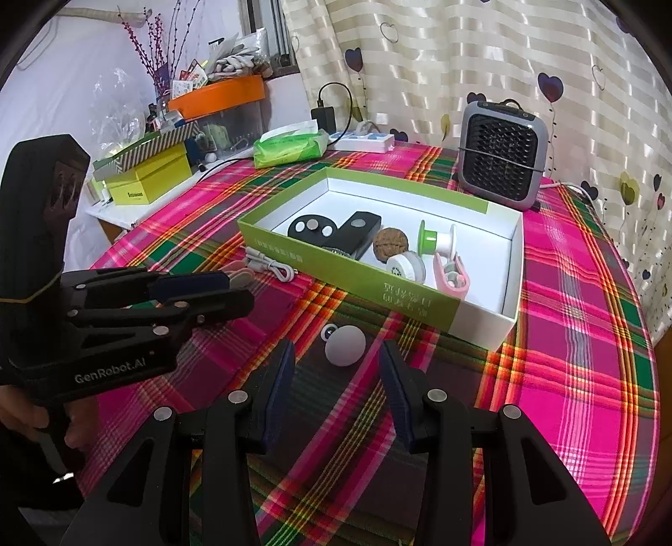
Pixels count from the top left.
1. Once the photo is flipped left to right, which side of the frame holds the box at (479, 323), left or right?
Left
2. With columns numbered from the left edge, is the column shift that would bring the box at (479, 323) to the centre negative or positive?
Negative
